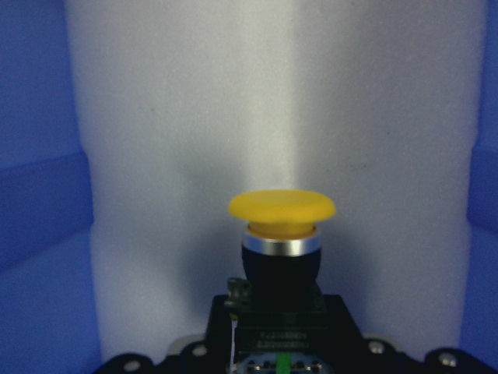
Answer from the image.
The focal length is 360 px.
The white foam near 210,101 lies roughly 0.101 m from the fingertips.
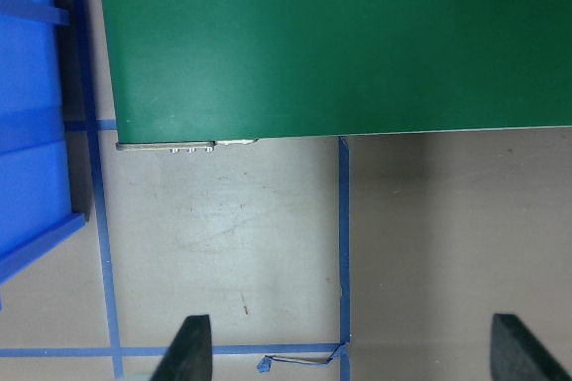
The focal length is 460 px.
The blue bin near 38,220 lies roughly 0.341 m from the fingertips.
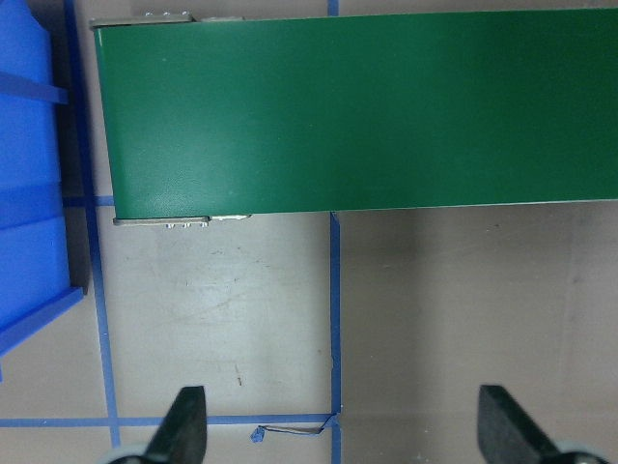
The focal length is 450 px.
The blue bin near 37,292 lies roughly 0.341 m from the fingertips.
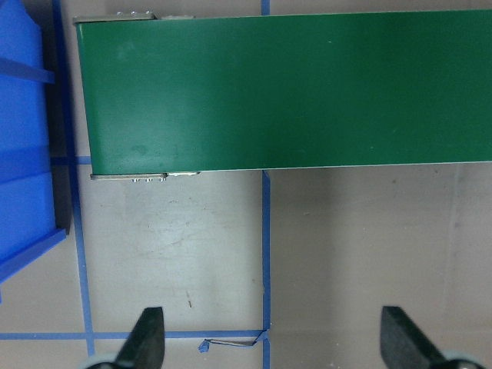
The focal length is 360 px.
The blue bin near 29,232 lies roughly 0.343 m from the fingertips.
